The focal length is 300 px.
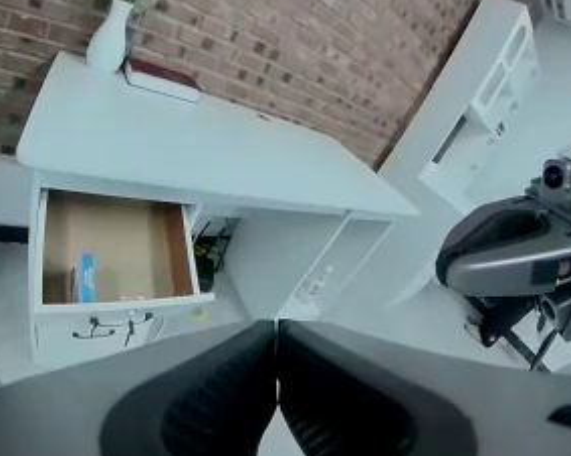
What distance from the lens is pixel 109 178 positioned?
0.453 m

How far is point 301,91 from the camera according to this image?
52.34 inches

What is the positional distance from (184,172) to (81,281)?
0.914 feet

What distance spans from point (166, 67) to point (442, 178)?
2146 mm

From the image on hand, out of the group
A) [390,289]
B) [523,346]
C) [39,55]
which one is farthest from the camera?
[523,346]

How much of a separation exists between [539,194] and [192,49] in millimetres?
1093

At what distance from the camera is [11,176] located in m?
0.861

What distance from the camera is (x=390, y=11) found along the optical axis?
4.062ft

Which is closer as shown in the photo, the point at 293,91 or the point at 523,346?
the point at 293,91

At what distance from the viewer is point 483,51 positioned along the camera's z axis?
1469 millimetres

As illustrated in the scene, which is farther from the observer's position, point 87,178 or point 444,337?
point 444,337

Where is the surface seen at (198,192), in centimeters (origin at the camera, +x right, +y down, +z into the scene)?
(-17.2, -6.8, 58.6)

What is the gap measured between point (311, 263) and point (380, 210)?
1.054ft

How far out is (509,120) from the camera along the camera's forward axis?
2.284m

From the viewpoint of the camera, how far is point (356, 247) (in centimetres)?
138.9

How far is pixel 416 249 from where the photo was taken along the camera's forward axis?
6.026ft

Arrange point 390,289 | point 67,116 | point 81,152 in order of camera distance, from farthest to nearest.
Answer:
point 390,289
point 67,116
point 81,152

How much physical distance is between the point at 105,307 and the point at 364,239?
1.102 meters

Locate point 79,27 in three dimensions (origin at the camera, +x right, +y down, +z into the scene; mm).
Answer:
(-640, -596, 694)

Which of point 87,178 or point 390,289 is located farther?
point 390,289

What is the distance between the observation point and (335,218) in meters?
1.071

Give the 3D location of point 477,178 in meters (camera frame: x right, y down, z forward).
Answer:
(1.784, -0.412, 2.540)

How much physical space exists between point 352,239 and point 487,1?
1.760 meters
